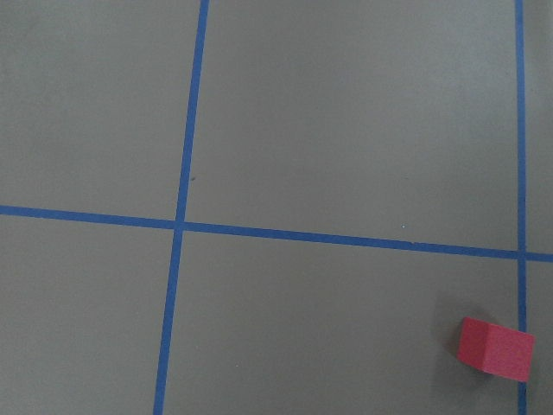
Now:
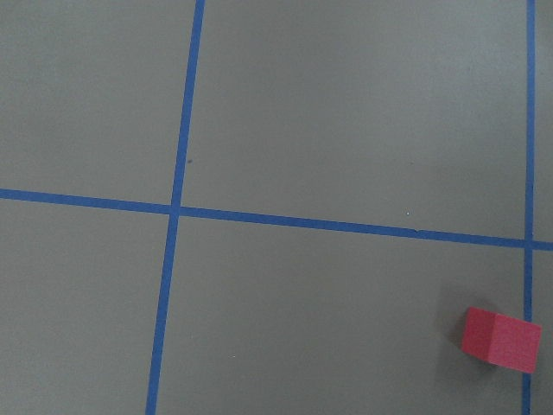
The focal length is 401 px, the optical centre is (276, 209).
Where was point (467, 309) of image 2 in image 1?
[463, 319]
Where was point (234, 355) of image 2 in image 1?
[237, 366]
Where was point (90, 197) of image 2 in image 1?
[98, 214]
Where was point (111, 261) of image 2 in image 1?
[118, 275]
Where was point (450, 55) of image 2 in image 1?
[442, 74]
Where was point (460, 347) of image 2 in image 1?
[457, 357]
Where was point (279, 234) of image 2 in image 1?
[279, 248]
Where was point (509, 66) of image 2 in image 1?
[499, 83]
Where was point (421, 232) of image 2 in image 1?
[416, 244]
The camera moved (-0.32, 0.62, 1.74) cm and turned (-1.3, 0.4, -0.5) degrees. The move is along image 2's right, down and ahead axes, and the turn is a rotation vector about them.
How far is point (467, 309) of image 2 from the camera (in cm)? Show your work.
In image 1: (463, 319)
Lens distortion: small
Corrected for the turn = (463, 319) rotated by (1.3, -0.4, 0.5) degrees = (458, 311)
Parallax in x = 458 − 467 = -9 px, too small to triangulate
Depth ≈ 44.6 cm
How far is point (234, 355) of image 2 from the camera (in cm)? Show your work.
In image 1: (237, 366)
Lens distortion: small
Corrected for the turn = (237, 366) rotated by (1.3, -0.4, 0.5) degrees = (233, 355)
Parallax in x = 233 − 234 = -1 px, too small to triangulate
Depth ≈ 42.0 cm
